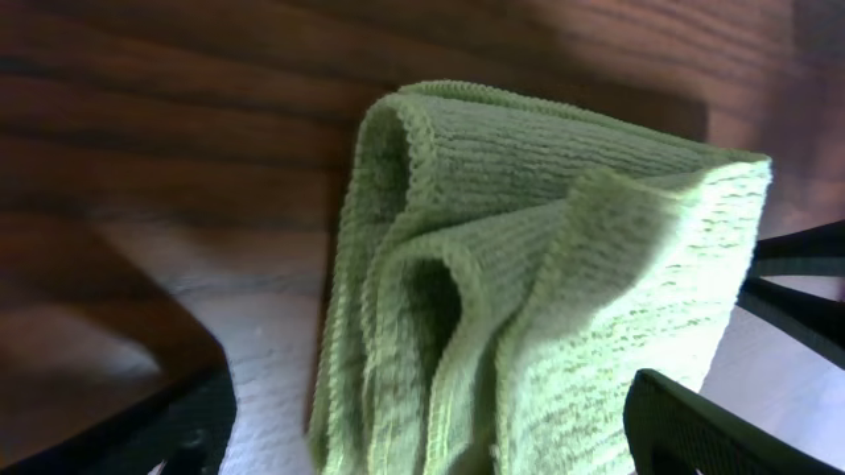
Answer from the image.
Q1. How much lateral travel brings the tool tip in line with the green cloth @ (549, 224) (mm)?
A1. 25 millimeters to the right.

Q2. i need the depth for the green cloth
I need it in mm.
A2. 84 millimeters.

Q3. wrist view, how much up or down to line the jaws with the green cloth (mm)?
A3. 37 millimeters up.

